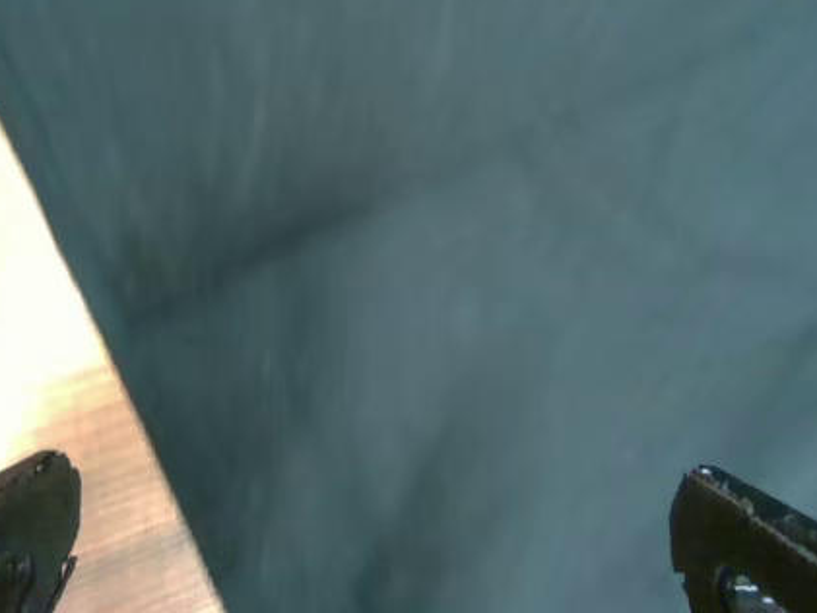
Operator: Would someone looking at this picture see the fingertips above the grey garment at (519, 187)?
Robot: no
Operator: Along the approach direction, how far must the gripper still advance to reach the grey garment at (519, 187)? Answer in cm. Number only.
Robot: 12.8
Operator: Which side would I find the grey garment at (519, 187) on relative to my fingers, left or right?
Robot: right
